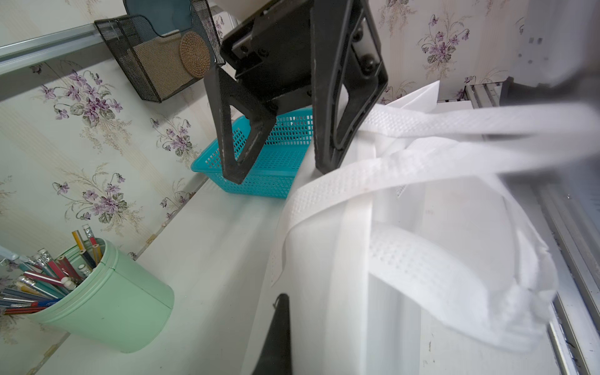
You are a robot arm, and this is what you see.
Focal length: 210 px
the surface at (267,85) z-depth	0.17m.
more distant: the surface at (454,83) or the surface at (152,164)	The surface at (454,83).
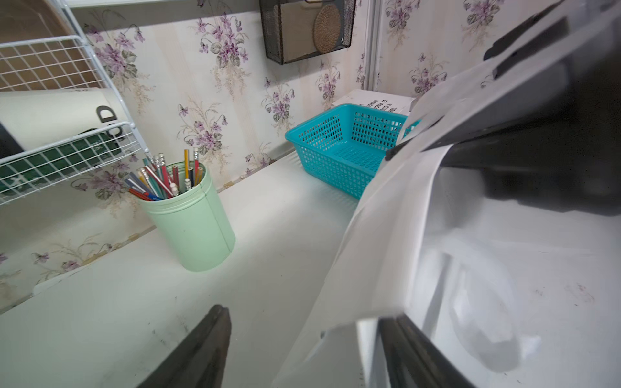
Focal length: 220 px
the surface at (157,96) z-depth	0.45m.
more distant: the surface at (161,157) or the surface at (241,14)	The surface at (241,14).
